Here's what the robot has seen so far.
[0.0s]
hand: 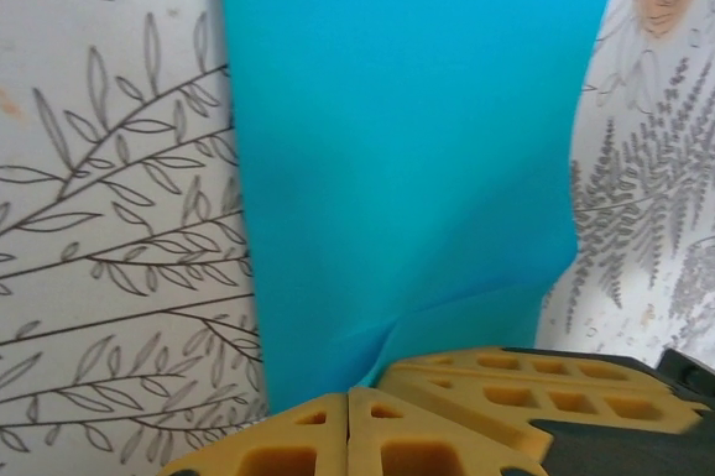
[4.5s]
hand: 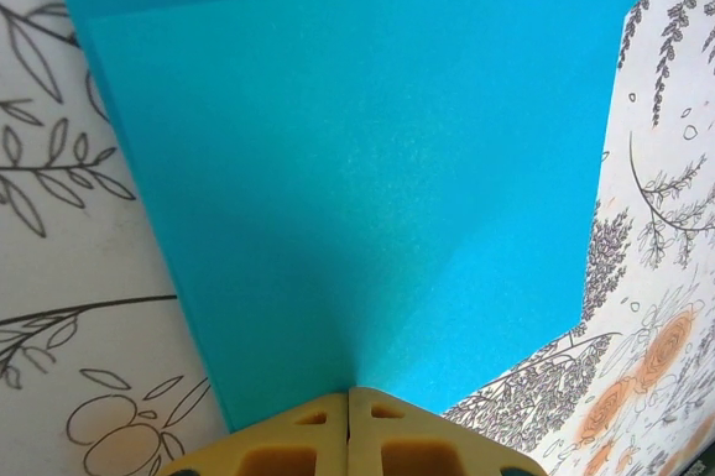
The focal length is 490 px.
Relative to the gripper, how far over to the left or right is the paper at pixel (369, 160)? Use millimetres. Right by 3 mm
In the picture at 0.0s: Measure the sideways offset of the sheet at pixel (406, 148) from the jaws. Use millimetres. Right by 11 mm
